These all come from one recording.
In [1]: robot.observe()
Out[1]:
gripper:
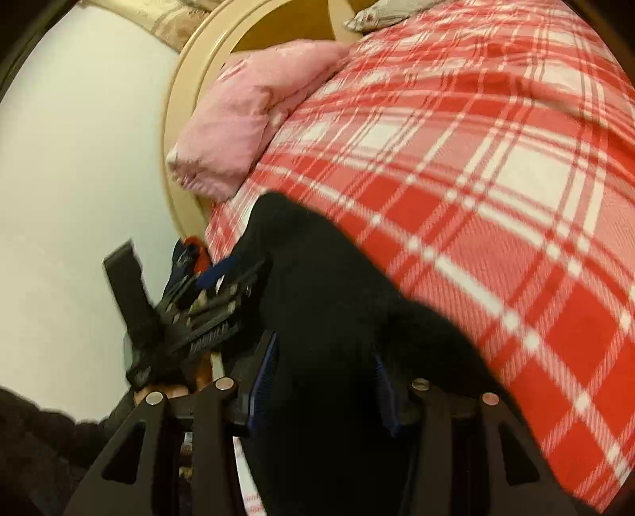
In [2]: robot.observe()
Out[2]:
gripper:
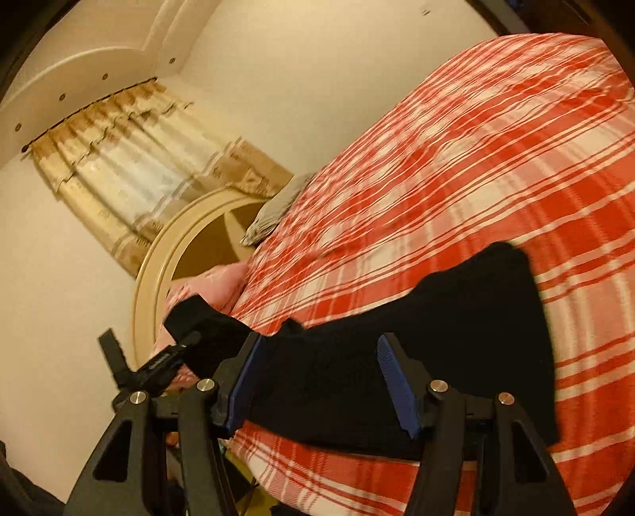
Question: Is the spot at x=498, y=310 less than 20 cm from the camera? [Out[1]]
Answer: Yep

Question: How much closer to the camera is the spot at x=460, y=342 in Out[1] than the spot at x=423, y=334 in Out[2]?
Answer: 9.7 cm

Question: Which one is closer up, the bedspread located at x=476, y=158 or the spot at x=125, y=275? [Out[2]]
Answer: The bedspread located at x=476, y=158

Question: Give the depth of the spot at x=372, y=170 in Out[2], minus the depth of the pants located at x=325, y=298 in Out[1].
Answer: 47.1 cm

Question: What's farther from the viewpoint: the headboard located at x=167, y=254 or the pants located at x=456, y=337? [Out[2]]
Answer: The headboard

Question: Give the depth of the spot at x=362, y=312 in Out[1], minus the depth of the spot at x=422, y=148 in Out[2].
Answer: -29.9 cm

